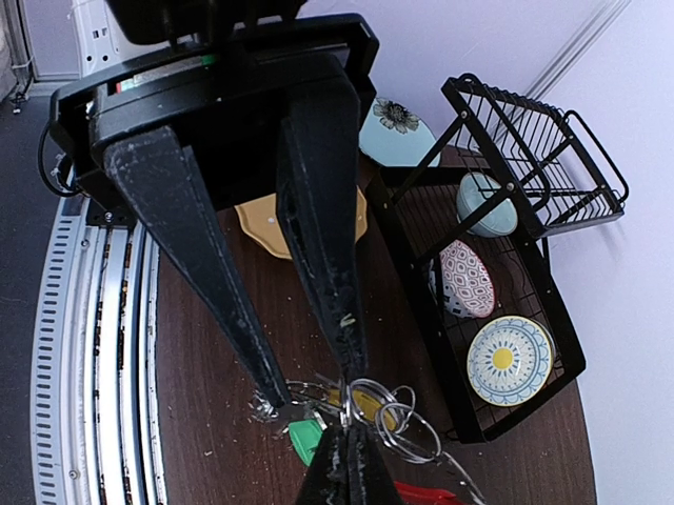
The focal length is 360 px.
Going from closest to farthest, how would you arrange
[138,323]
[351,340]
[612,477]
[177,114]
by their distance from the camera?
1. [177,114]
2. [351,340]
3. [138,323]
4. [612,477]

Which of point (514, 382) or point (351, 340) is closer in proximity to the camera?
point (351, 340)

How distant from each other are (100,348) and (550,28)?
90.2cm

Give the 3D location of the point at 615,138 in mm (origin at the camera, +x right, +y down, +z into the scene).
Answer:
(512, -208, 510)

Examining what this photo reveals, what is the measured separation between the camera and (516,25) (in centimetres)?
53.1

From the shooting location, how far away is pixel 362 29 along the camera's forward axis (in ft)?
0.31

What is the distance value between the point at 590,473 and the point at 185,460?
69.5 centimetres

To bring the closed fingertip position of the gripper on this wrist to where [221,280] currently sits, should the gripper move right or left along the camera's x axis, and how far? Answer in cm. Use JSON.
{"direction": "left", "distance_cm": 3.0}

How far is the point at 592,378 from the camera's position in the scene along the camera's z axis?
53.6 centimetres

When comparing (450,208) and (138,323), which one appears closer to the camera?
(138,323)

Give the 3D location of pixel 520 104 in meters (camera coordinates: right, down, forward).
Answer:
(0.255, -0.206, 0.436)

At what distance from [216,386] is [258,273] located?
0.15 metres

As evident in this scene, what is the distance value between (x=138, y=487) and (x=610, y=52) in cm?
100.4

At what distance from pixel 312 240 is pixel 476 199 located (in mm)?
498

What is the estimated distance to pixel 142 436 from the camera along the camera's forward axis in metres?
0.30

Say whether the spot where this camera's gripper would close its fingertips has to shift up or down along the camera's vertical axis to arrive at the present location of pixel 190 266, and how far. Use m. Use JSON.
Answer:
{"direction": "up", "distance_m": 0.051}

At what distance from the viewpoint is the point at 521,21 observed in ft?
1.71

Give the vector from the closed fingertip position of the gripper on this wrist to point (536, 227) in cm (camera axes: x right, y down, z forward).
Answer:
(17.8, -7.5, 20.4)

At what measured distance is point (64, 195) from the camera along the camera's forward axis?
0.36 meters

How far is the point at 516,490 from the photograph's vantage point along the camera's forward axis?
41.7 centimetres

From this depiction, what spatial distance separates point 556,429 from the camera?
494 mm

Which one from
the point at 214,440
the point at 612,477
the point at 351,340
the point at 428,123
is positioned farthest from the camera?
the point at 428,123

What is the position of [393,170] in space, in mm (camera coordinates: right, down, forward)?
(77, -117, 523)

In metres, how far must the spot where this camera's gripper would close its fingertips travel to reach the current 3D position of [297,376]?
0.33

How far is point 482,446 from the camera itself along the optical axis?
17.17 inches

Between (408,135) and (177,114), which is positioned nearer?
(177,114)

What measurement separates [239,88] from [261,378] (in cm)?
7.8
